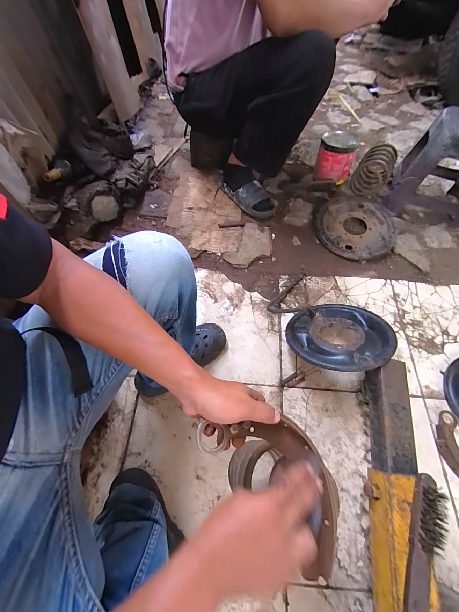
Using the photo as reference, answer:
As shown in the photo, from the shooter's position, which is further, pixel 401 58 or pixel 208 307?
pixel 401 58

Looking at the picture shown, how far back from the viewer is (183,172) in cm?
106.3

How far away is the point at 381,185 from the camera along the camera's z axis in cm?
102.9

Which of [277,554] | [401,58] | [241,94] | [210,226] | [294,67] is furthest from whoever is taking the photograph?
[401,58]

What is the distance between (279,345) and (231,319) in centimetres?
17.8

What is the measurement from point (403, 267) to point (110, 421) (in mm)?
1083

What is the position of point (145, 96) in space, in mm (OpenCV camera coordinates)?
(-468, -1166, 1331)

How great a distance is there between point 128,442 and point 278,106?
979 millimetres

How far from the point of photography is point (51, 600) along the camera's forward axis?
233 mm

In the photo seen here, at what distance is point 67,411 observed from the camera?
12.71 inches

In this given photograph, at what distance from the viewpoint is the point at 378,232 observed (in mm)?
911

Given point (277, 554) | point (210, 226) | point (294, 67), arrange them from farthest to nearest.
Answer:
point (210, 226) > point (294, 67) > point (277, 554)

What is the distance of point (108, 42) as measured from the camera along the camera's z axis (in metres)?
0.94

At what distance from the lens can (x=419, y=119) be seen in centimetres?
128.7

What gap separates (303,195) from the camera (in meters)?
1.07

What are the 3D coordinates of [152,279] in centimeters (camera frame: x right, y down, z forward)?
(-10.6, -3.7, 32.7)

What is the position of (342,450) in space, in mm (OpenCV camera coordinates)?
(293, 374, 617)

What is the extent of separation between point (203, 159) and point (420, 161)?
0.84 m

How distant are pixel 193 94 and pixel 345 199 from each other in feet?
2.22

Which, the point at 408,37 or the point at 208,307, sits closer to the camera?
the point at 208,307

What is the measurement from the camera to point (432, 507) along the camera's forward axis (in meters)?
0.41

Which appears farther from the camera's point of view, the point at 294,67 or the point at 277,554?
the point at 294,67

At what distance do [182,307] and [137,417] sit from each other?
0.42 m
